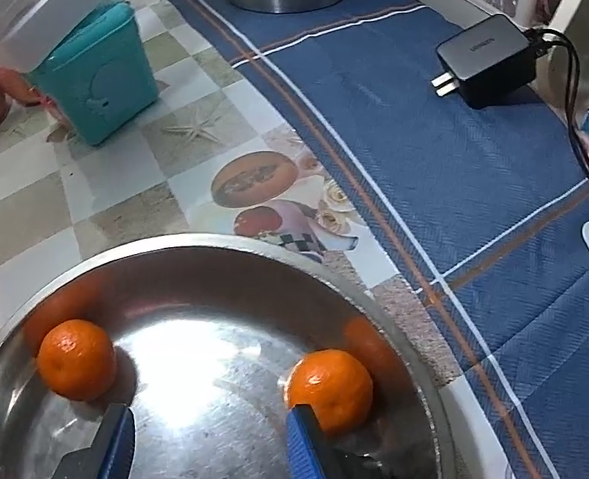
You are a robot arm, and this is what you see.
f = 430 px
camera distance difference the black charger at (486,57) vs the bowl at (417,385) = 10 centimetres.
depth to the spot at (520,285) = 22 centimetres.
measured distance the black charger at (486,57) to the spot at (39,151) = 34 centimetres.
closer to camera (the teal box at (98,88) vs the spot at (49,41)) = The spot at (49,41).
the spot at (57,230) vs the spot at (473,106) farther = The spot at (473,106).
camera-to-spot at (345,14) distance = 36 centimetres.
